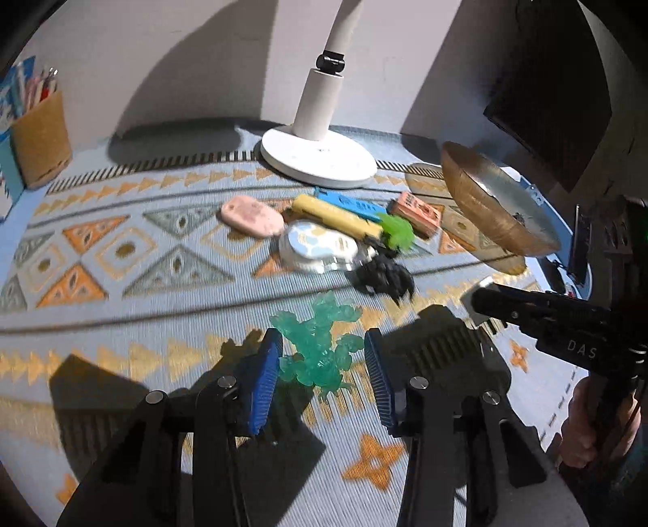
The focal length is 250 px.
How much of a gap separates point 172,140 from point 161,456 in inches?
14.03

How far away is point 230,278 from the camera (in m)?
0.169

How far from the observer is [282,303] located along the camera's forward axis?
167 mm

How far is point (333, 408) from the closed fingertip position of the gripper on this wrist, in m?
0.048

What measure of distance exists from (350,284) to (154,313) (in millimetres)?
146

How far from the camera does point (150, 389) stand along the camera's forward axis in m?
0.106

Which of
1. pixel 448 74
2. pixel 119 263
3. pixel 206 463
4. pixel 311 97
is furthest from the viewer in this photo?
pixel 448 74

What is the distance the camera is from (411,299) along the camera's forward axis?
20.1 cm

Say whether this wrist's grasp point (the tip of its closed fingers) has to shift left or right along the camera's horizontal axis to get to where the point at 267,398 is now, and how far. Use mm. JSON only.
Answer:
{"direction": "left", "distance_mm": 20}

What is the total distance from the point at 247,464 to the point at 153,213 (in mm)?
210

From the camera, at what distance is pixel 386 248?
21.6 centimetres

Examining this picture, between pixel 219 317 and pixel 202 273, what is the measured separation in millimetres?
37

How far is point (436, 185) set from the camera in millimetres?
378

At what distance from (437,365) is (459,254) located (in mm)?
156

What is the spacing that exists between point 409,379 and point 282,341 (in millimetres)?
63

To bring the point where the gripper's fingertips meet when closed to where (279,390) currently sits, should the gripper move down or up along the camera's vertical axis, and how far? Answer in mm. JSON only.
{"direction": "down", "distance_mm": 35}

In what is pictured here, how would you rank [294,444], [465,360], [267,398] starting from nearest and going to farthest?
[267,398] → [294,444] → [465,360]

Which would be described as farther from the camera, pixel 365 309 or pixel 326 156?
pixel 326 156

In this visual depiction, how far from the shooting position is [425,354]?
0.562ft

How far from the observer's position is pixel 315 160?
0.898 ft

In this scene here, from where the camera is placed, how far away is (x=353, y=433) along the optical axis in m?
0.124

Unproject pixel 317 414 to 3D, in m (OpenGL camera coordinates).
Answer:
(-0.002, -0.083, -0.127)

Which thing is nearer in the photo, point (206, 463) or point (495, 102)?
point (206, 463)

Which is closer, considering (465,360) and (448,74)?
(465,360)

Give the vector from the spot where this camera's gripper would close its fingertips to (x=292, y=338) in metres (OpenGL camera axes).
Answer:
(-0.013, 0.004, 0.020)

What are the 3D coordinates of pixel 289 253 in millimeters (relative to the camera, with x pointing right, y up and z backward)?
(-24, 13, -189)

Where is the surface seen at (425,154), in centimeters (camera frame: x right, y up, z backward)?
(21.9, 24.3, -45.1)
